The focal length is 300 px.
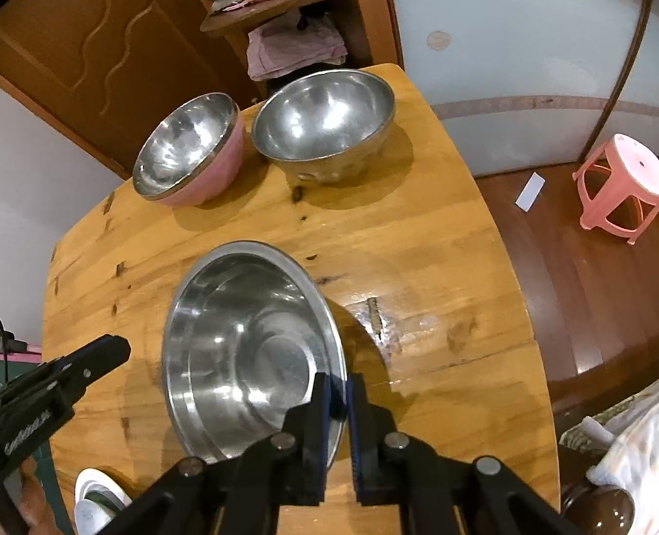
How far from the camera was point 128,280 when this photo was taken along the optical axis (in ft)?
0.933

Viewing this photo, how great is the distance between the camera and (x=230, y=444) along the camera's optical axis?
0.495ft

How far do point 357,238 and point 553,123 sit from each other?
0.930 metres

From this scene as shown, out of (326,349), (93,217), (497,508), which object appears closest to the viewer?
(497,508)

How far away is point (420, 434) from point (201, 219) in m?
0.267

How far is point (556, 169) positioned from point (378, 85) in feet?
3.582

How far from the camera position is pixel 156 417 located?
0.218 metres

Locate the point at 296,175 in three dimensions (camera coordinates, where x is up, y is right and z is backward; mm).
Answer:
(68, -24, -210)

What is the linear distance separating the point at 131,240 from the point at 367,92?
30.2 cm

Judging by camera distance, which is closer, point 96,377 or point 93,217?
point 96,377

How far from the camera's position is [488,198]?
35.46 inches

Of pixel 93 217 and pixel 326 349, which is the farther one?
pixel 93 217

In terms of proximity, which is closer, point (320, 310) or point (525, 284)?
point (320, 310)

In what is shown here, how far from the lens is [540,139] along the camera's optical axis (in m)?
0.739

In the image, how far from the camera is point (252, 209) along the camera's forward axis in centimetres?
26.0

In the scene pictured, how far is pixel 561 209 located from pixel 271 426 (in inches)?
44.29

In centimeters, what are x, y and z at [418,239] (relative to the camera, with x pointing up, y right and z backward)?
(2.1, 6.4, -20.8)

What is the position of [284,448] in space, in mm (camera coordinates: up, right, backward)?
(-49, -13, -70)

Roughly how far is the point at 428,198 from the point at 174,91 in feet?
4.176

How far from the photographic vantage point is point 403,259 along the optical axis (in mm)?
207

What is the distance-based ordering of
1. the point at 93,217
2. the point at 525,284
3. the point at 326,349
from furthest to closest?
the point at 525,284 → the point at 93,217 → the point at 326,349

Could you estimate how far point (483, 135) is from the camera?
0.729 meters

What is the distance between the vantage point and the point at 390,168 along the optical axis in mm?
236
